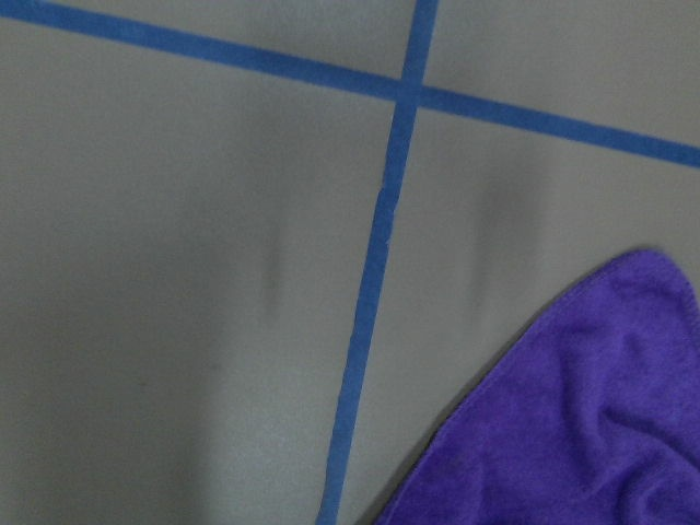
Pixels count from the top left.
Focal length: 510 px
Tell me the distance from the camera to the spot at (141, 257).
223 mm

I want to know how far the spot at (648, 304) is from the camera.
248 mm

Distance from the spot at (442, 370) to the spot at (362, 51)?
152 mm

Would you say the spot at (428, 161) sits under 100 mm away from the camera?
no

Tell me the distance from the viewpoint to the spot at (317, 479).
242 mm

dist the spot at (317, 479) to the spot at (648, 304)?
182 mm

